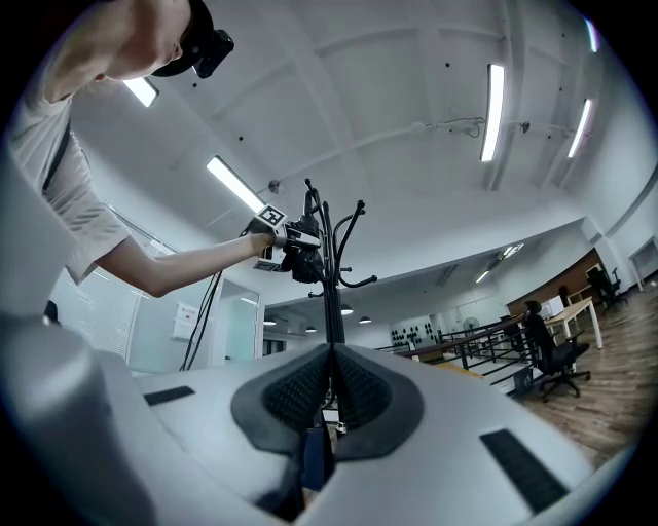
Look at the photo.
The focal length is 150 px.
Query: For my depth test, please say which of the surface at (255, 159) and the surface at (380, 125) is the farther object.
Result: The surface at (255, 159).
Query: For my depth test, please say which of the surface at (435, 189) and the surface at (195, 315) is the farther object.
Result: The surface at (435, 189).
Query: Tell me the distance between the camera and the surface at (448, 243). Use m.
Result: 2.4 metres.
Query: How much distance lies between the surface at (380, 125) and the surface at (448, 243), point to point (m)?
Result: 2.3 metres.
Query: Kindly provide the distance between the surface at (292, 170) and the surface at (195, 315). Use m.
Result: 2.9 metres.
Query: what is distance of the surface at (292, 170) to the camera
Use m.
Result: 2.4 metres.
